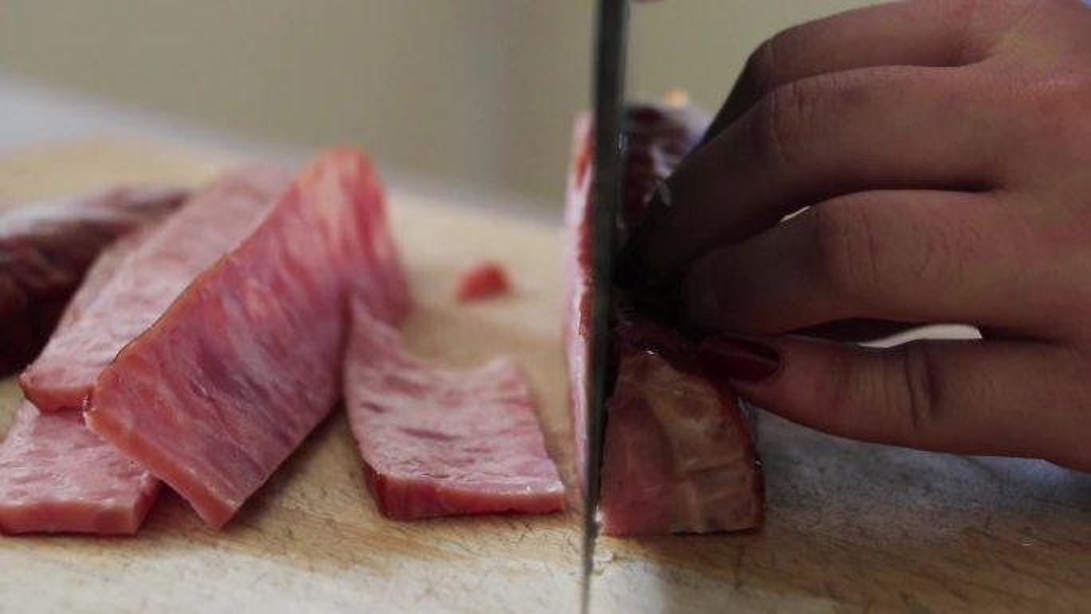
depth reading for the raw meat at 653,370: 36 cm.
